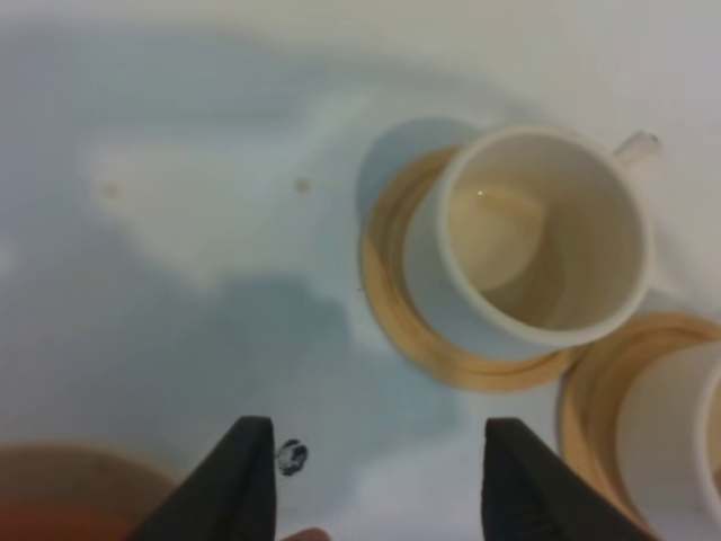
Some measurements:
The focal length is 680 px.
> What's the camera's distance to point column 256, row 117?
20.2 centimetres
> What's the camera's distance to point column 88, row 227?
18.7 centimetres
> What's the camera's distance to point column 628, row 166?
21.9 centimetres
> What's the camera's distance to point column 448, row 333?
18.1 centimetres
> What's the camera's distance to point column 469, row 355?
19.2 centimetres
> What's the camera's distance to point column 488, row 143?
16.7 centimetres
